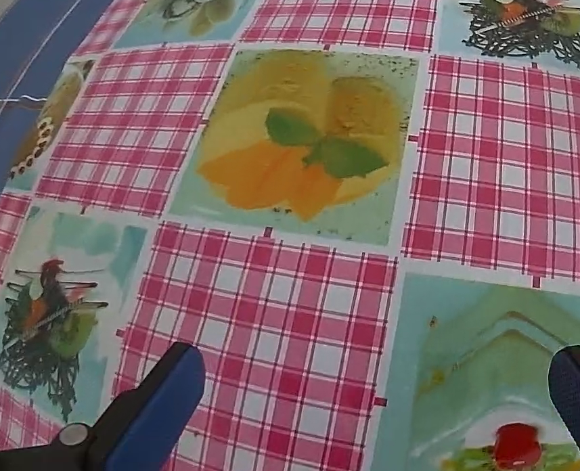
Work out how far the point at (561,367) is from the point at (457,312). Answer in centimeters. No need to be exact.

8 centimeters

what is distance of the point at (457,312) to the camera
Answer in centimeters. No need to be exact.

16 centimeters

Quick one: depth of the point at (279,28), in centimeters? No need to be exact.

25 centimeters

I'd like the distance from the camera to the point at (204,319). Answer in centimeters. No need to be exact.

19 centimeters

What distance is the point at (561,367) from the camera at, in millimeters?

87 millimeters

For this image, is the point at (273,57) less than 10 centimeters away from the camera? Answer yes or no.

No

